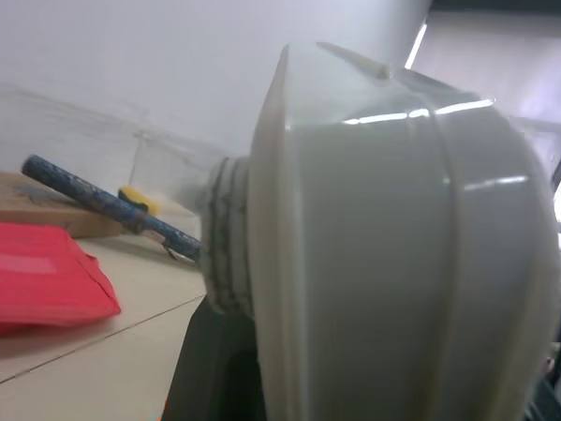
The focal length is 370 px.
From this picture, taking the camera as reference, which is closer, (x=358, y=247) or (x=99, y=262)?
(x=358, y=247)

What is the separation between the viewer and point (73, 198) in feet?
1.795

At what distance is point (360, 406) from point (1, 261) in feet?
1.389

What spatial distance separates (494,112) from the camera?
0.058 meters

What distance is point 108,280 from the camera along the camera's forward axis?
0.429 meters

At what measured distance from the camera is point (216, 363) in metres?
0.062

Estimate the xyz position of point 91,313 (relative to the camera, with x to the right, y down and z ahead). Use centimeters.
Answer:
(-19.2, 10.5, 37.6)

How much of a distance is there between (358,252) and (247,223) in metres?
0.017

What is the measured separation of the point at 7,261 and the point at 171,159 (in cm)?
54.1

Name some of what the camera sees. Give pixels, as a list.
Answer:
- box (79,225)

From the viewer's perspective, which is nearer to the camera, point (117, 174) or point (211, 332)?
point (211, 332)

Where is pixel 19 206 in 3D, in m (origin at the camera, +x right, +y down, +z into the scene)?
(-0.336, -0.005, 0.473)

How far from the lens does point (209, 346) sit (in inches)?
2.49

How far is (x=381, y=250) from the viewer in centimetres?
4.9

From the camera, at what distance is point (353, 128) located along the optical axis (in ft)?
0.177

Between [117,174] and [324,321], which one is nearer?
[324,321]

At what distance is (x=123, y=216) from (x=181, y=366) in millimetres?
573

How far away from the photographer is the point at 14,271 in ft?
1.179
